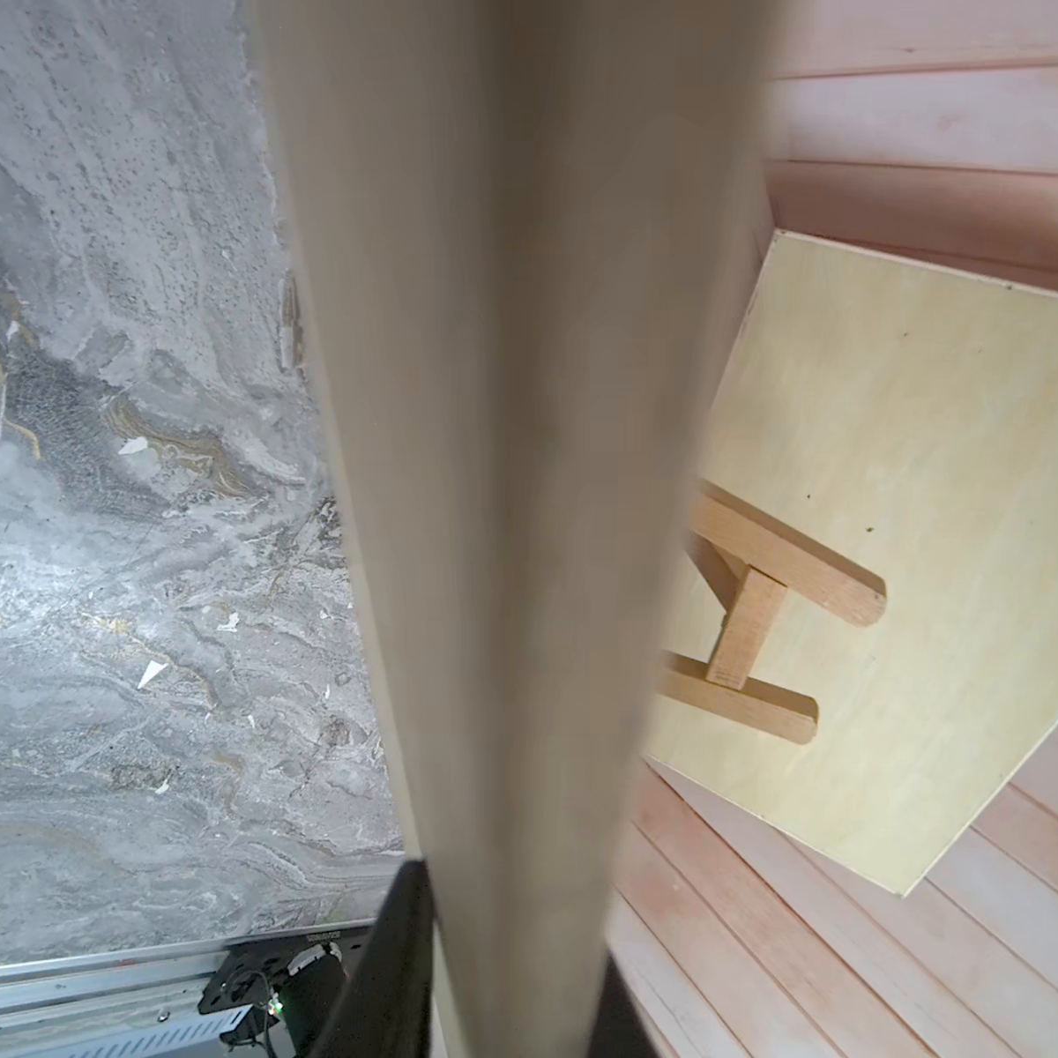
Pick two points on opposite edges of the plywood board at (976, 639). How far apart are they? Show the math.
True size ~ 41.4 cm
Endpoints: (923, 872), (1055, 295)
Size in pixels = sqrt((1055 - 923)**2 + (872 - 295)**2) = 592 px
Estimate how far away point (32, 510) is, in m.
0.268
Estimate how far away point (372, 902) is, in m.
0.618
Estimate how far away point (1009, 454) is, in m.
0.364
